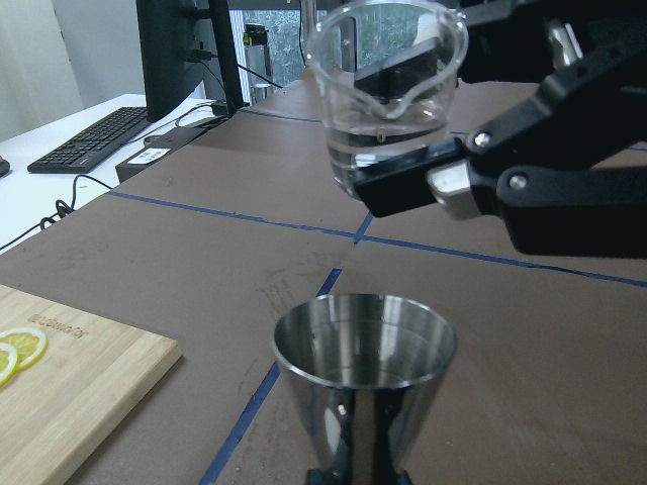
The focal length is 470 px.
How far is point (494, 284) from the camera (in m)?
0.485
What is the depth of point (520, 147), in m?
0.137
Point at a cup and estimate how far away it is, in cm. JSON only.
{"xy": [385, 58], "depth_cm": 15.9}
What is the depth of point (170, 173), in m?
0.759
